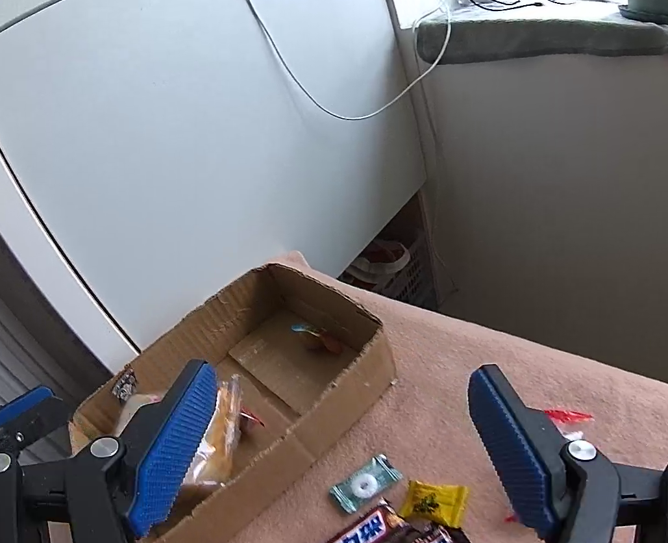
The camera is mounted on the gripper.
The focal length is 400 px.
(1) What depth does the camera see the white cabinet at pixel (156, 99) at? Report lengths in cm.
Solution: 35.5 centimetres
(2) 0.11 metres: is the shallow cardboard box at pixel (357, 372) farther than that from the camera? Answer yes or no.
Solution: yes
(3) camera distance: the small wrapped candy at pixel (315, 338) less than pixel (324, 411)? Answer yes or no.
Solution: no
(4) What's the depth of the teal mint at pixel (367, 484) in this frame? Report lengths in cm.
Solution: 24.9 centimetres
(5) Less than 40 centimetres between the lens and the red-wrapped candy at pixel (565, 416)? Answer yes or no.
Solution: yes
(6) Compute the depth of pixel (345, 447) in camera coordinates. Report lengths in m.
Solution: 0.282 metres
